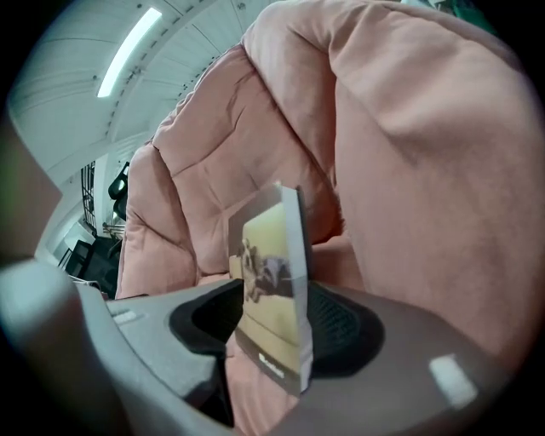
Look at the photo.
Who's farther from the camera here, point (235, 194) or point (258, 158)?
point (235, 194)

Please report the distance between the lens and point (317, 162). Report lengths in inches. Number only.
6.5

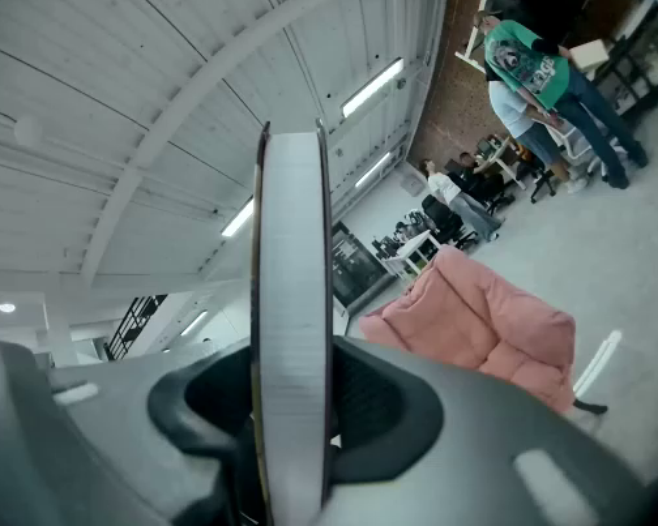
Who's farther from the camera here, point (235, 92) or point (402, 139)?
point (402, 139)

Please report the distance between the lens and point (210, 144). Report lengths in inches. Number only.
60.6

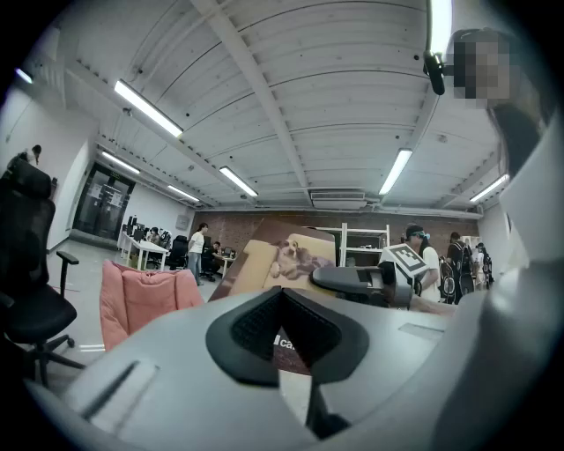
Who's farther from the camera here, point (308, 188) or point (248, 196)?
point (248, 196)

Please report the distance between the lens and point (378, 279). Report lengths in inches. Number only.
6.0

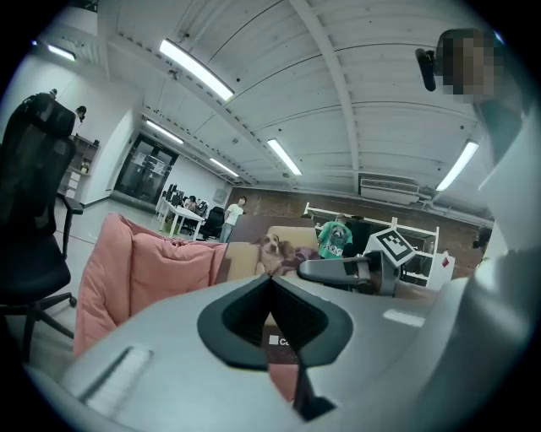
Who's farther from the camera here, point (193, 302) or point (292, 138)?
point (292, 138)

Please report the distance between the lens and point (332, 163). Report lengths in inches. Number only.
107.7

